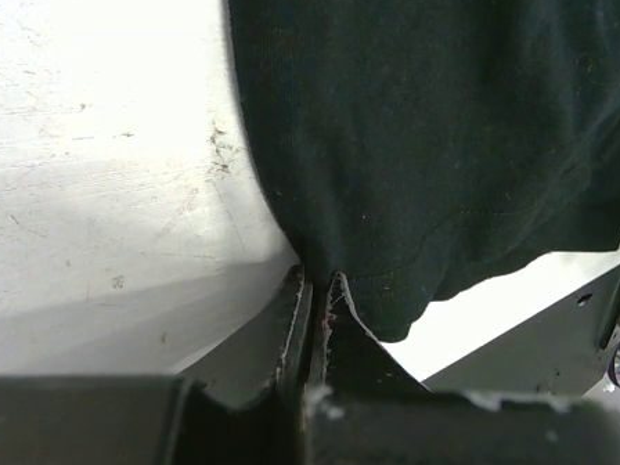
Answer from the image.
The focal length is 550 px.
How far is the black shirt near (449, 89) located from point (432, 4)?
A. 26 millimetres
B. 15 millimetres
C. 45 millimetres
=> A. 26 millimetres
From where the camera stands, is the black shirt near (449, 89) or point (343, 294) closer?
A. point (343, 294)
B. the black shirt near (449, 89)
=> A. point (343, 294)
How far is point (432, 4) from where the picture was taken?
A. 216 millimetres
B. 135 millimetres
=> B. 135 millimetres
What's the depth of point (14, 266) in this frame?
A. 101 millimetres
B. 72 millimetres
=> A. 101 millimetres
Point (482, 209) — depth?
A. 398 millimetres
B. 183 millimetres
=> B. 183 millimetres
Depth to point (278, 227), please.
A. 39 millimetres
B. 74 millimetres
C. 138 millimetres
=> C. 138 millimetres
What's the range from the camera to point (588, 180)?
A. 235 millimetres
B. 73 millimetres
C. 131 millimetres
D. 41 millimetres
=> A. 235 millimetres
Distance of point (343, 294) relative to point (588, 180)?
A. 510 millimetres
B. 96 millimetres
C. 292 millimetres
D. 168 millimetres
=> D. 168 millimetres
